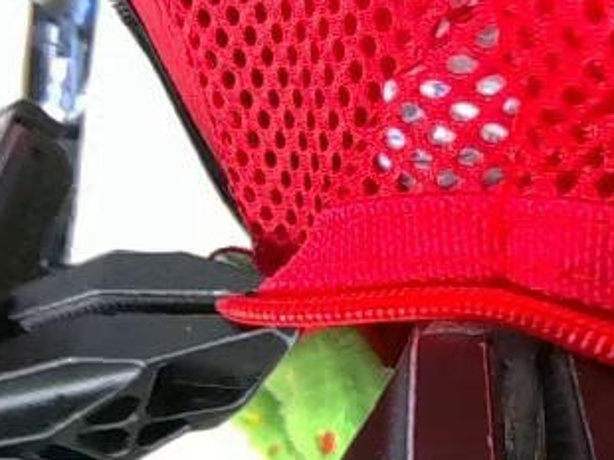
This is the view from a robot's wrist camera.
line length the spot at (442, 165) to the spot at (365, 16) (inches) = 0.9
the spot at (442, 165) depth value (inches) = 3.6
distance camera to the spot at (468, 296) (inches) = 3.1
